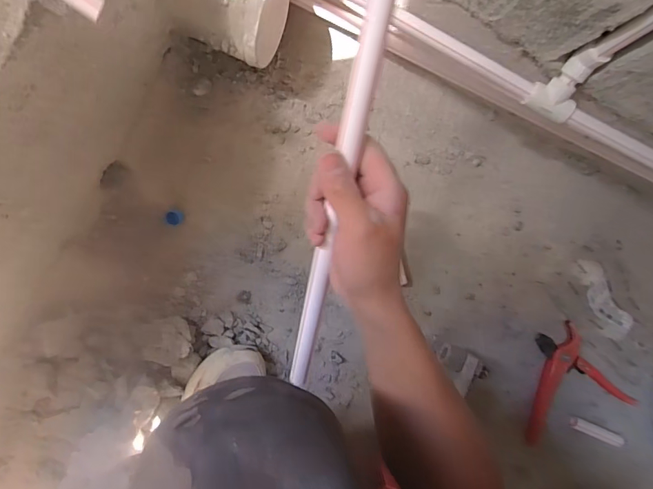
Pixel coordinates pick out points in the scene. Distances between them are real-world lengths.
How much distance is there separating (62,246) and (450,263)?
0.585 meters

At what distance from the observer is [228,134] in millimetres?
640

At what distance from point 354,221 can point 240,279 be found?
1.218ft

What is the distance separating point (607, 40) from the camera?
468 millimetres

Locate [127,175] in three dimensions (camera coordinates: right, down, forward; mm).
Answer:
(-298, -103, 608)

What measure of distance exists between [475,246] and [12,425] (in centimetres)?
75.2

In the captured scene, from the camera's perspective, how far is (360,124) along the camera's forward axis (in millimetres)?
322

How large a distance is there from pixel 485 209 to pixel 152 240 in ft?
1.747

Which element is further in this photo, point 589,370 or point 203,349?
point 589,370

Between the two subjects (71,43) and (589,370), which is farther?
(589,370)

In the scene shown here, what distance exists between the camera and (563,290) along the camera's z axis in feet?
2.386

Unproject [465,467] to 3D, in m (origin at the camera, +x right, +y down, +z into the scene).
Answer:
(0.116, 0.189, 0.371)

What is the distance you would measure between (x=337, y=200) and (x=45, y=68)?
276mm

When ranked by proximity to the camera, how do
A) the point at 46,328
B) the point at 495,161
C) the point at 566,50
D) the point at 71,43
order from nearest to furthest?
the point at 71,43 < the point at 566,50 < the point at 46,328 < the point at 495,161

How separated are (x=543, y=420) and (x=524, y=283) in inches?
9.29

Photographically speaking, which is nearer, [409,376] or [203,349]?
[409,376]

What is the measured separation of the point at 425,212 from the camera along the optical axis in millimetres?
703

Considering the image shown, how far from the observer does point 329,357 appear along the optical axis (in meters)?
0.674

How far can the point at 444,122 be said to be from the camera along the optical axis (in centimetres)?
69.8

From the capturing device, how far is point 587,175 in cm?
73.3

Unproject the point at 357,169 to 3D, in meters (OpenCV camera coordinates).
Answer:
(0.024, -0.061, 0.346)

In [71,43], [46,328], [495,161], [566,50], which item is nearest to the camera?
[71,43]

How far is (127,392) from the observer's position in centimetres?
57.4
